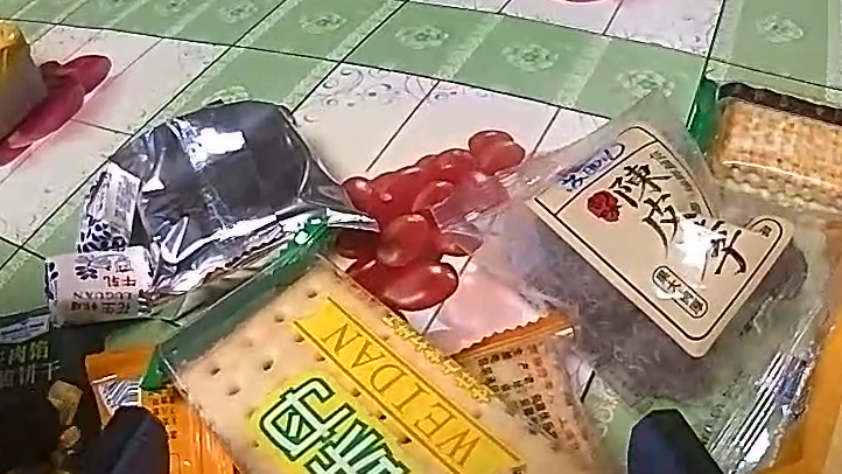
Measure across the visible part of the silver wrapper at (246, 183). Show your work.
Physical span: about 6.1 cm
Edge pixels: (135, 227), (314, 157)
Span in the image = sqrt((314 - 135)^2 + (227 - 157)^2) = 192 px
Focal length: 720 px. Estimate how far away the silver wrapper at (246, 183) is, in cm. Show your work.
Depth = focal length * physical span / span in the image = 720 * 6.1 / 192 = 22.9 cm
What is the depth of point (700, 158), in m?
0.18
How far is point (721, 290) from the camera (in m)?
0.15
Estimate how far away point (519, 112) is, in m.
0.26
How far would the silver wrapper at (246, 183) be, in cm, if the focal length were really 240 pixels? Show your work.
Depth = focal length * physical span / span in the image = 240 * 6.1 / 192 = 7.6 cm
